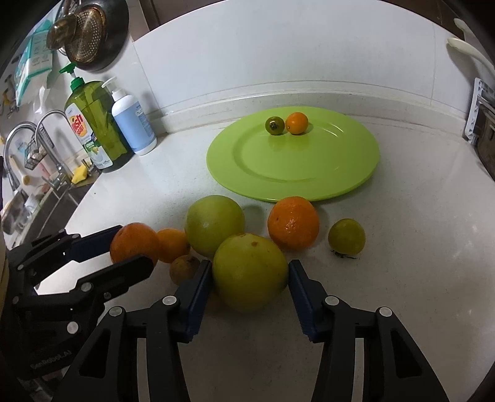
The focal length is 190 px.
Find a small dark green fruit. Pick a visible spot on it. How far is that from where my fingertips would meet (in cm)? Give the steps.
Where the fingertips would meet: at (251, 265), depth ≈ 12.9 cm
Small dark green fruit: at (274, 125), depth ≈ 24.8 cm
Forward = object depth − fingertip depth = 24.8 − 12.9 = 11.9 cm
Right of the fingertips ≈ 3.4 cm
Down from the fingertips ≈ -15.9 cm
Total distance = √(forward² + right² + down²) = √(11.9² + 3.4² + (-15.9)²) = 20.1 cm
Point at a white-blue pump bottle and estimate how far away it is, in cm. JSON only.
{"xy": [133, 124], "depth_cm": 29.4}
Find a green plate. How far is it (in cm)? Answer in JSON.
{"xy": [340, 173], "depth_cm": 17.8}
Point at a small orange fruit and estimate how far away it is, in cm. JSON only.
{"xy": [296, 123], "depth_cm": 23.8}
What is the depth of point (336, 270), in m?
0.13
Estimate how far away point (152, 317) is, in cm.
6.4
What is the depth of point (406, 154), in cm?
19.7
